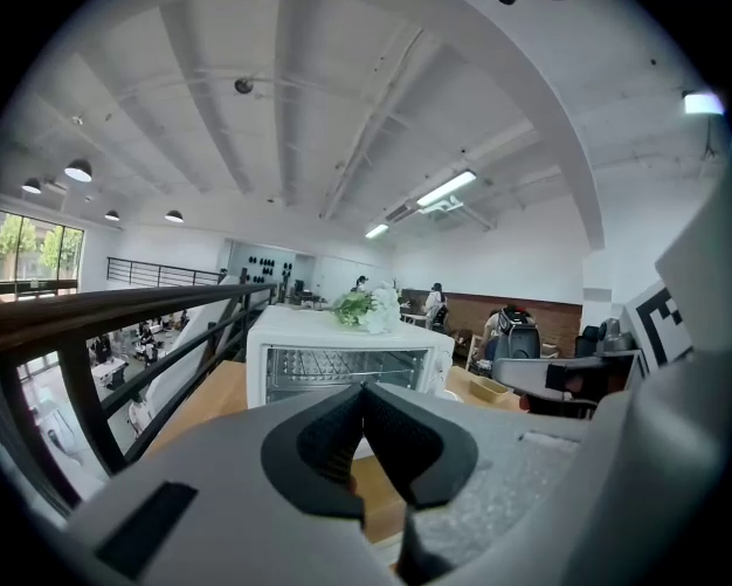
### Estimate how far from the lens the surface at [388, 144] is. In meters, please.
Approximately 2.356 m.

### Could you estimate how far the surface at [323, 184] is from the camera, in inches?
Approximately 153.9 in.

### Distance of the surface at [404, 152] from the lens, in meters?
Approximately 2.461 m.

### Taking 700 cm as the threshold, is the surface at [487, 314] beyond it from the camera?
No.

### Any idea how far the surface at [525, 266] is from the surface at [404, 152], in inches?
Approximately 109.6 in.

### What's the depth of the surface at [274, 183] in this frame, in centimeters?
Approximately 401.2 cm.

